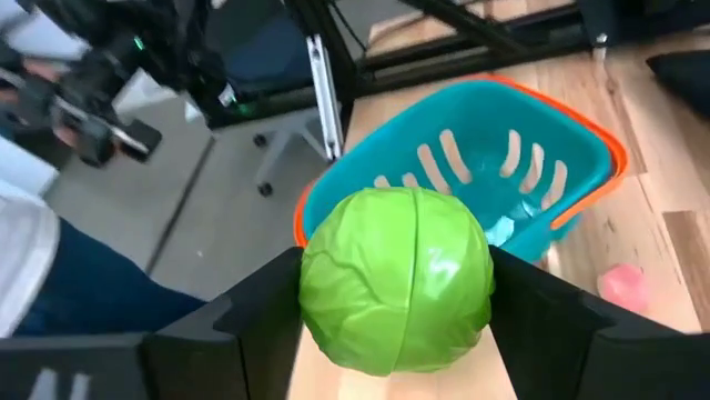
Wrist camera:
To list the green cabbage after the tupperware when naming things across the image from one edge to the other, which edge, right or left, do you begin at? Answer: Right
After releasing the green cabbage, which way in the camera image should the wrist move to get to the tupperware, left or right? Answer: Right
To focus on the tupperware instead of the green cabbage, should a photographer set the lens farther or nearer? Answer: Farther
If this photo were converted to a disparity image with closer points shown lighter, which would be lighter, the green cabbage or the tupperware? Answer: The green cabbage
